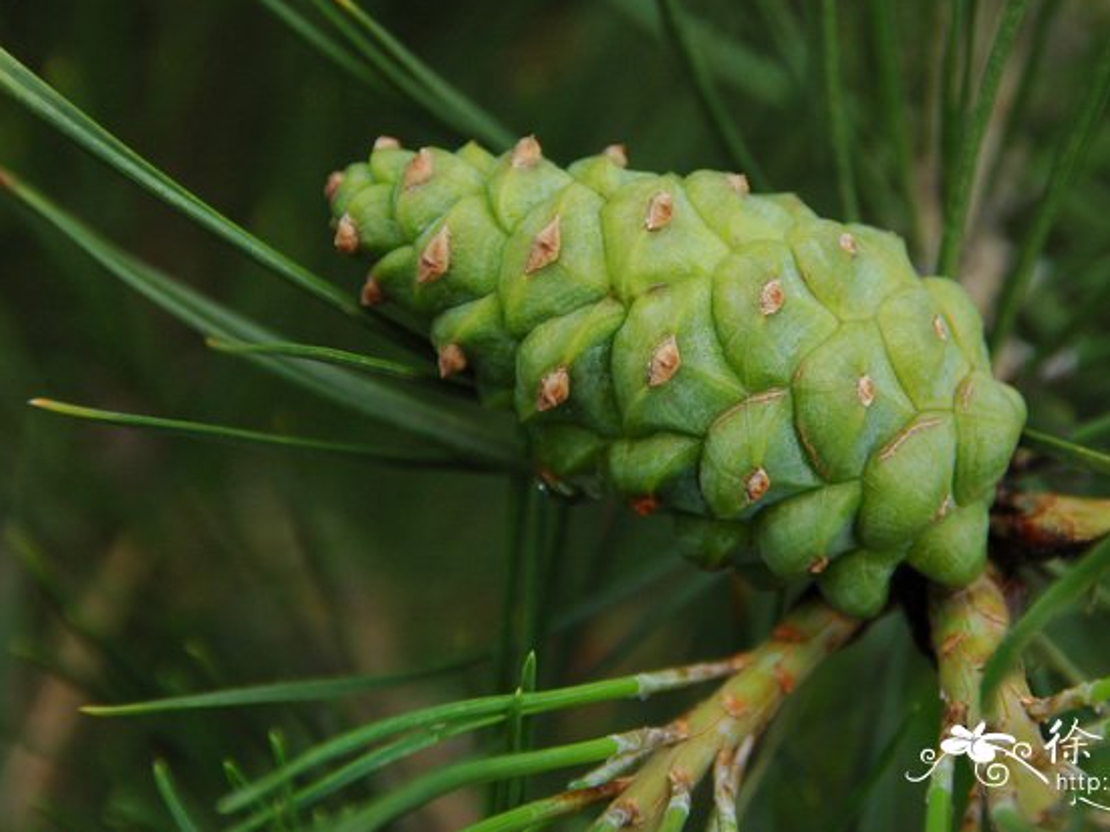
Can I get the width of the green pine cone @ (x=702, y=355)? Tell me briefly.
Somewhere near 2.8 cm.
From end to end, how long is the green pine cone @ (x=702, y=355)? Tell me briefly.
Probably 6.1 cm.
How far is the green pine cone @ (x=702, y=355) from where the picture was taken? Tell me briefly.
Roughly 17.7 cm.
